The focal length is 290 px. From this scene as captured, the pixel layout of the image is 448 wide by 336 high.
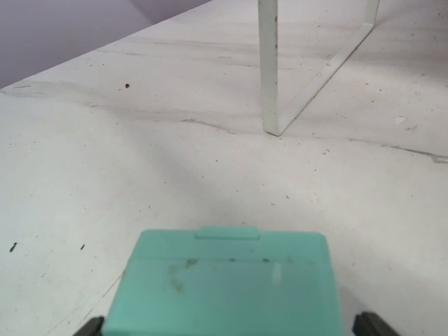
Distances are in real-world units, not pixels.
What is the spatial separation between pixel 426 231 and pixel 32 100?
35.3 centimetres

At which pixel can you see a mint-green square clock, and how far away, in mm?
(224, 292), 74 mm

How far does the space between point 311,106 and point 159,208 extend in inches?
5.49

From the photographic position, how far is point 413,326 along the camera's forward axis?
0.383ft

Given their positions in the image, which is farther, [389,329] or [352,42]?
[352,42]

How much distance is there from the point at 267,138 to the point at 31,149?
0.193m

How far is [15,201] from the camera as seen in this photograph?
201 millimetres

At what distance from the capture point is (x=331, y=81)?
0.823 feet

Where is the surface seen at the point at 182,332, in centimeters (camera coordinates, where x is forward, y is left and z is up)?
(6.9, 1.0, -3.7)

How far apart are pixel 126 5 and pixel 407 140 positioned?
0.447m

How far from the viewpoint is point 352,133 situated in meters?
0.201

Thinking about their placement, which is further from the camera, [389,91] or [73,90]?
[73,90]

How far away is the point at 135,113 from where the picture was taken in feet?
0.845

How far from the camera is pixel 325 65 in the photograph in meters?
0.272

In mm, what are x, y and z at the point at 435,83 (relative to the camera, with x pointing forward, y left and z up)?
(228, -171, 63)

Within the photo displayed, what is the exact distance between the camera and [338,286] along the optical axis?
0.132 m

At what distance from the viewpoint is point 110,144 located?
0.760 feet

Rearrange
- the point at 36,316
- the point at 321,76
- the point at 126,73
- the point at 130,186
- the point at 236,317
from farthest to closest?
1. the point at 126,73
2. the point at 321,76
3. the point at 130,186
4. the point at 36,316
5. the point at 236,317
